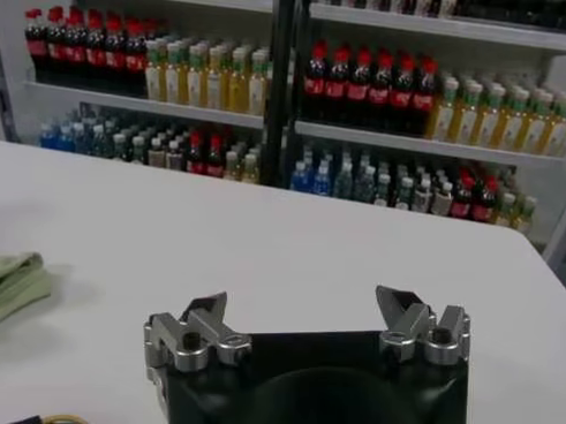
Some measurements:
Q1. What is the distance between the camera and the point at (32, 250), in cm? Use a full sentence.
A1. Seen from the camera, the point at (32, 250) lies at a depth of 42.2 centimeters.

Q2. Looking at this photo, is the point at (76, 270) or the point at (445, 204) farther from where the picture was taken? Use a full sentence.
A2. Depth comparison of the point at (76, 270) and the point at (445, 204): the farther is the point at (445, 204).

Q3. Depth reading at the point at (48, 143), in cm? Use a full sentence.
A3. From the viewpoint of this photo, the point at (48, 143) is 145.7 centimeters away.

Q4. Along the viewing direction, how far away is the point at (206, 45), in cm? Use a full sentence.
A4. The point at (206, 45) lies at roughly 131.6 centimeters from the camera.

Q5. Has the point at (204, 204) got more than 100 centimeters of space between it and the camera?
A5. No.

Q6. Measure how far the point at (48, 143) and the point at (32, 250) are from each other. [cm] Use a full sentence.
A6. Going straight from the point at (48, 143) to the point at (32, 250) covers 123.6 centimeters.

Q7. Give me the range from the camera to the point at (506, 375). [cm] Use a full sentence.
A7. Measured from the camera, the point at (506, 375) is 32.5 centimeters away.

